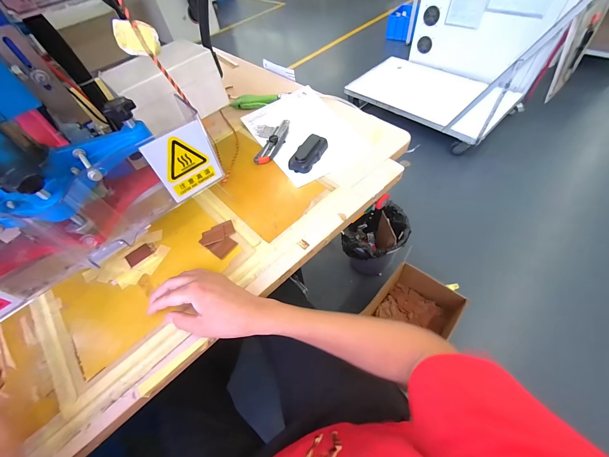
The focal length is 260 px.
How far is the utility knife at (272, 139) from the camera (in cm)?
59.5
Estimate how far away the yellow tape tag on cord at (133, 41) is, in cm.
29.2
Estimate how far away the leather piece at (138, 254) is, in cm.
44.9
